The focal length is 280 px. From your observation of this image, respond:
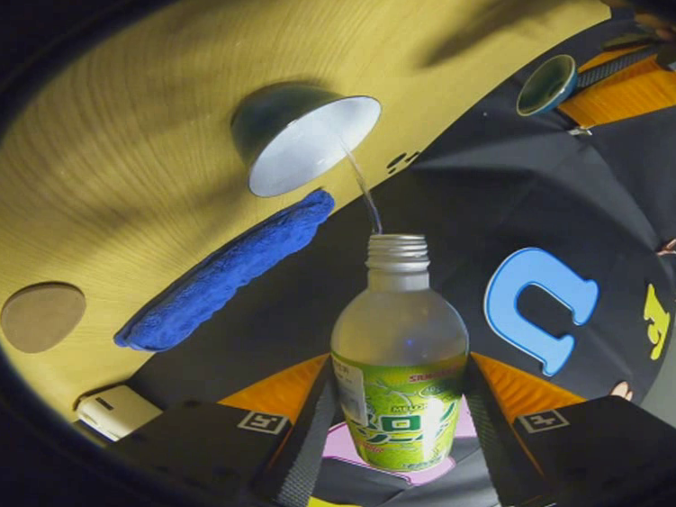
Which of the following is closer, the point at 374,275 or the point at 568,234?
the point at 374,275

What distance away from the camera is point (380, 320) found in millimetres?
111

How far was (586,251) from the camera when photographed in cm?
40.7

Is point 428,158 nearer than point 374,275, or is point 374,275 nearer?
point 374,275

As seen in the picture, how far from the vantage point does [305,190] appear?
1.114 feet

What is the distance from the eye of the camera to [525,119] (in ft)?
1.403

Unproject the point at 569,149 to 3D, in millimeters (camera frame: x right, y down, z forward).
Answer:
(480, -276, 381)

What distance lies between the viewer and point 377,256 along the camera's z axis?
120mm

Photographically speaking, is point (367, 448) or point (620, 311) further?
point (620, 311)

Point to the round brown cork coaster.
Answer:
(41, 315)

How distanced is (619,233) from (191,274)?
0.792 m

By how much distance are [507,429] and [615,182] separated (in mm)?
649

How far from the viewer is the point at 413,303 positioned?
0.112 meters

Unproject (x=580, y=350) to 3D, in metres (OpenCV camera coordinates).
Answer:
(0.586, 0.280, 0.425)

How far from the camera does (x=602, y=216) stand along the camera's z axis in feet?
1.199

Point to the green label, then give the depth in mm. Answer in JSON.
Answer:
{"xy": [400, 369], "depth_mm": 98}

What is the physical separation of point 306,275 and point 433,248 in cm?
29.0

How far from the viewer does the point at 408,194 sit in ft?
2.001

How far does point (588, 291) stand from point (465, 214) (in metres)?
0.367

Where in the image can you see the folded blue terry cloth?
[224,276]
